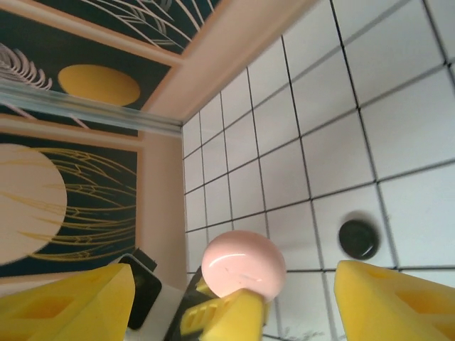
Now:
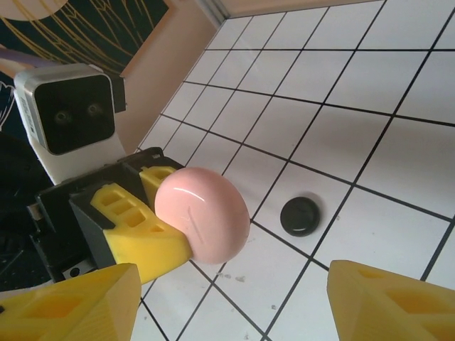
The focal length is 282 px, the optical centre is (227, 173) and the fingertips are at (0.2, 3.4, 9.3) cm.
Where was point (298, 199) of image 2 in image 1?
[345, 226]
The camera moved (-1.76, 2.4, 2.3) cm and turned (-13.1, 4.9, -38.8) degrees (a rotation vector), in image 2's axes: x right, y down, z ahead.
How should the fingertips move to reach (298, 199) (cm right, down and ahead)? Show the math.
In image 1: (345, 226)
Lens distortion: small
With the camera's turn undone = (345, 226) rotated by (13.1, -4.9, 38.8) degrees = (280, 215)
Shift in x = 280 - 298 = -18 px
Pixels from centre = 280 - 227 = 53 px
Depth = (focal length * move right - pixels from centre * move ahead) / shift = (282 * (-1.76) - 53 * 2.3) / (-18) = (-496.32 - 121.9) / (-18) = -618.22 / (-18) = 34.3 cm
Right of the camera = (x - centre x) * depth / focal length = (298 - 227) * 34.3 / 282 = 8.6 cm
Down from the camera = (y - centre y) * depth / focal length = (199 - 173) * 34.3 / 282 = 3.2 cm
From the fingertips = (right, down, depth) - fingertips = (8.6, 3.2, 34.3) - (0.2, 3.4, 9.3) = (8.4, -0.2, 25.0) cm
If I closed now, would that point be between the fingertips? no
